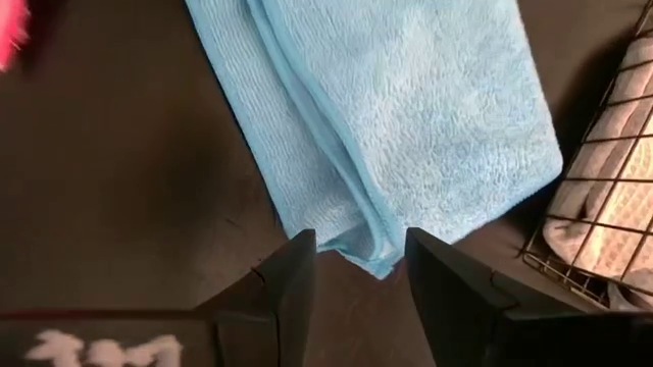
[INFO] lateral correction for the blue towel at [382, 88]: right 1.5 centimetres
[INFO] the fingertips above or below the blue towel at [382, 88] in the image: below
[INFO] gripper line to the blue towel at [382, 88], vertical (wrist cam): up 4.4 centimetres
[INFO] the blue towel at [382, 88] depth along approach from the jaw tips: 6.7 centimetres
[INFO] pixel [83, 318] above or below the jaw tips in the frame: below
